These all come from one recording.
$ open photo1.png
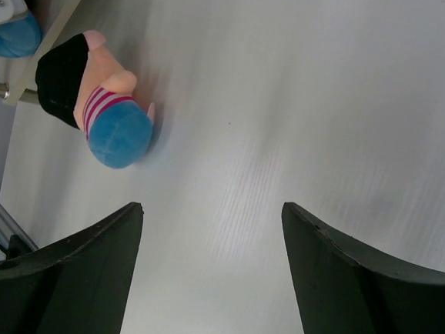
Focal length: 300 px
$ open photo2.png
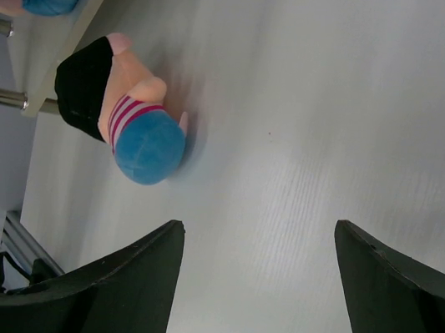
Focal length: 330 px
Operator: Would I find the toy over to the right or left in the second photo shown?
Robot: left
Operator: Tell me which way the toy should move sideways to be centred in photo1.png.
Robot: right
